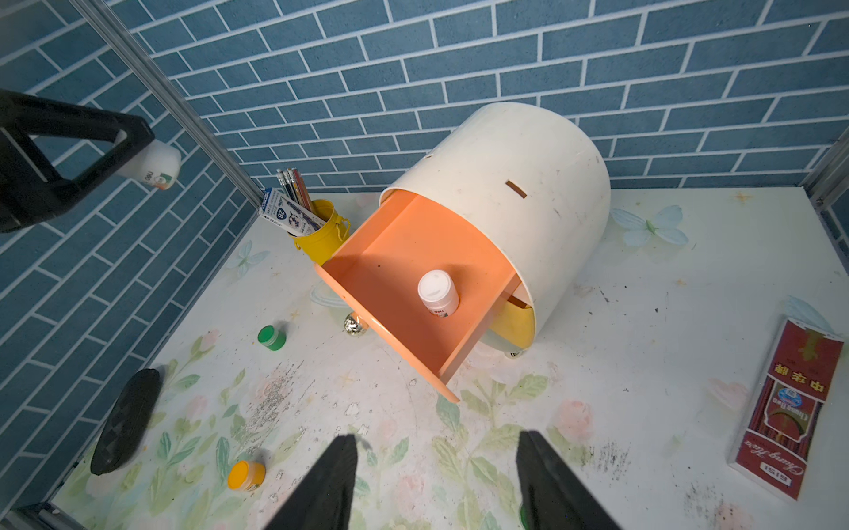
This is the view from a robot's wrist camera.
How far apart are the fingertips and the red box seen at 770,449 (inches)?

Around 17.1 in

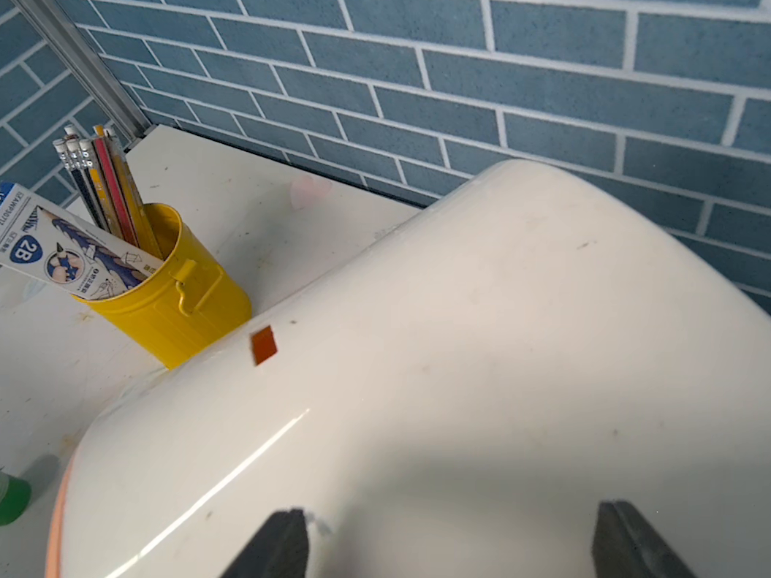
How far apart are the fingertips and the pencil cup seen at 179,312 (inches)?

Around 14.2 in

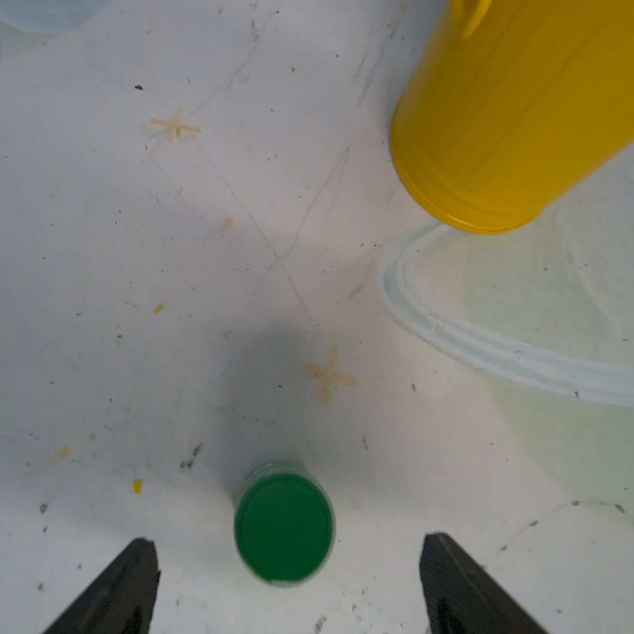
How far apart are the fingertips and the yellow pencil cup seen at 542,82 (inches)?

Around 5.6 in

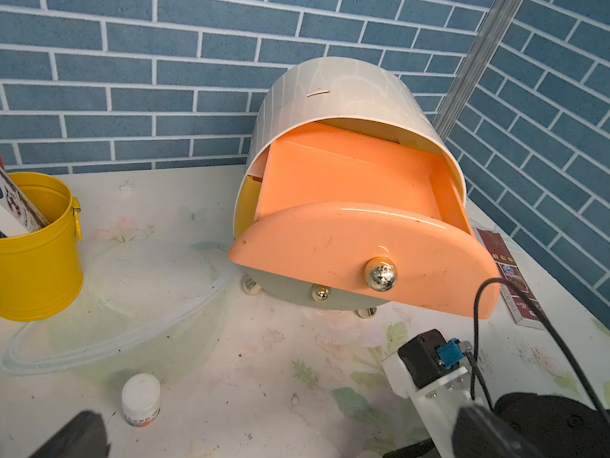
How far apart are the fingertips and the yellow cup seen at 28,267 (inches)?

Around 13.7 in

